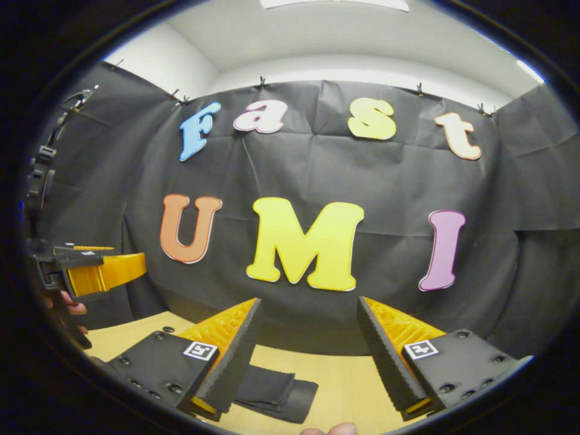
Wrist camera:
Guess how far the point at [183, 292] is from the lens.
24.3 inches, roughly.
I need to know if the point at [235, 167] is closer than 60 inches to the camera. Write 1 for yes and 0 for no.
1
Estimate the distance between the camera and the point at [270, 195].
23.8 inches or so.
Find out if the point at [306, 353] is farther than 50 inches from the camera
Write 1 for yes and 0 for no.
0
The point at [327, 244] and the point at [296, 115]: which of them is farther from the lens?
Farther: the point at [296, 115]
What's the z-distance of the point at [273, 200] from the camera?
It's about 23.5 inches away.
